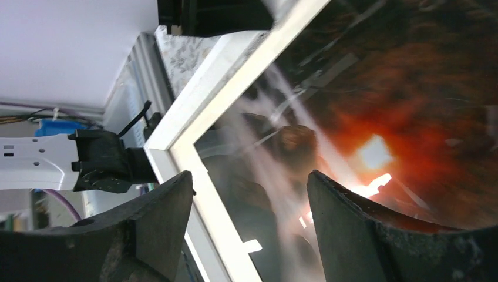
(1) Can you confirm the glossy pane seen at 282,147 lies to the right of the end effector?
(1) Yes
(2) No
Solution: 1
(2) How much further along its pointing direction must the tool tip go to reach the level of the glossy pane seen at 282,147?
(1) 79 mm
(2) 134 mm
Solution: 1
